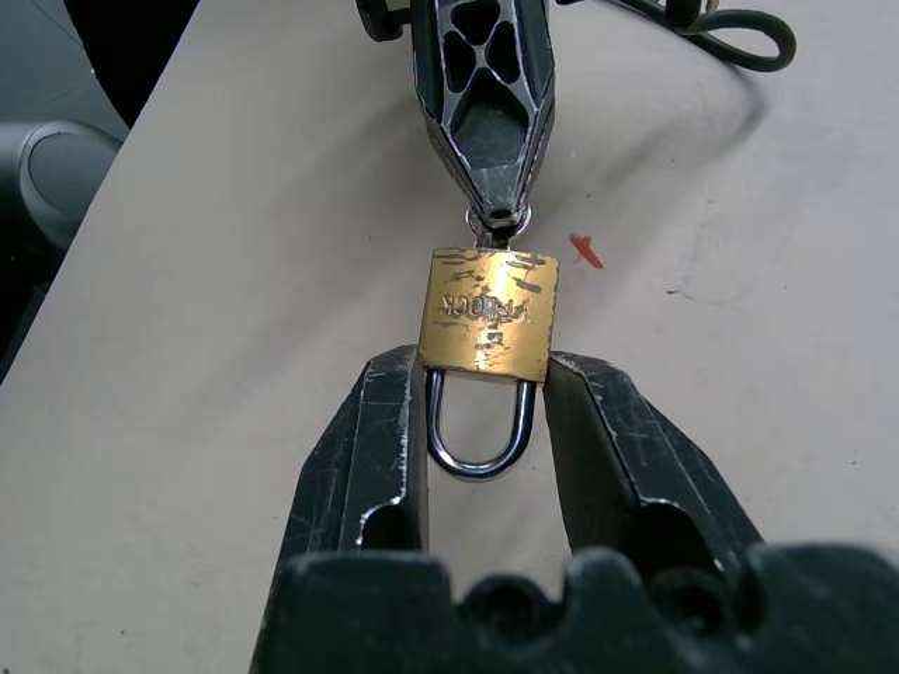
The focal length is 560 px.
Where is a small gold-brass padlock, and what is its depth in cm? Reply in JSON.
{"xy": [492, 298], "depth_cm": 10.4}
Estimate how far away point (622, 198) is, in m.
0.206
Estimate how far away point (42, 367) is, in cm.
17.4
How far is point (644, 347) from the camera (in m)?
0.183
